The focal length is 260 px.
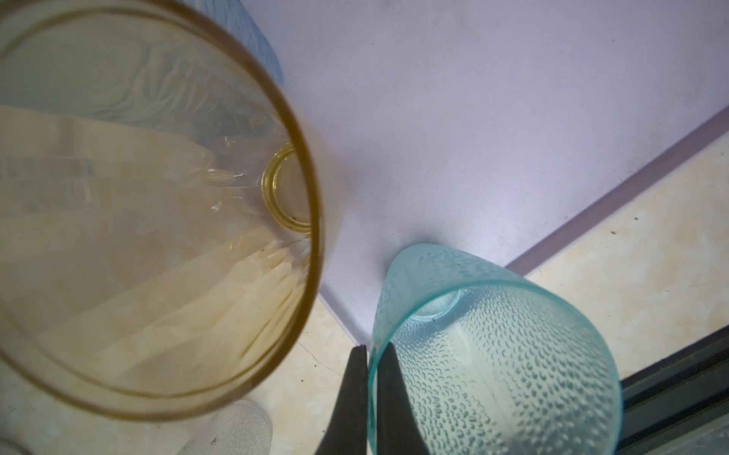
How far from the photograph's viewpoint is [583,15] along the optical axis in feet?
0.523

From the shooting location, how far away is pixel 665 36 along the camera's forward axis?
0.159m

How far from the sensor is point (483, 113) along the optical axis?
0.560 ft

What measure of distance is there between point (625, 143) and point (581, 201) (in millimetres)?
44

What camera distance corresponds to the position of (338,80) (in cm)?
17.2

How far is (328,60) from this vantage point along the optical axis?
17.0cm

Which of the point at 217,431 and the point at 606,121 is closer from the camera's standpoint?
the point at 606,121

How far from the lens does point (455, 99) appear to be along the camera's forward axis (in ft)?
0.559

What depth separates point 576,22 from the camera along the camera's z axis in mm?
160

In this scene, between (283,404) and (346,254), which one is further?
(283,404)

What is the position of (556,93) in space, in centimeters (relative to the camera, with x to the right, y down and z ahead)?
(12.3, -7.6, 16.7)

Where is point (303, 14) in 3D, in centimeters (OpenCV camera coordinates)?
(-4.3, -12.4, 16.7)

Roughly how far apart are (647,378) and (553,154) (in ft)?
0.609

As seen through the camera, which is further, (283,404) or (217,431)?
(283,404)

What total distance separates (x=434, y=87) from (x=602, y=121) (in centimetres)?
11.3

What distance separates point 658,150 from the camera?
0.555 ft

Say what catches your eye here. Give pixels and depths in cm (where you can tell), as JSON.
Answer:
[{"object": "teal glass", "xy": [493, 355]}, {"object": "tray", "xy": [473, 118], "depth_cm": 17.1}]

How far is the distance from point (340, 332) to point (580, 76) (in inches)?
9.42
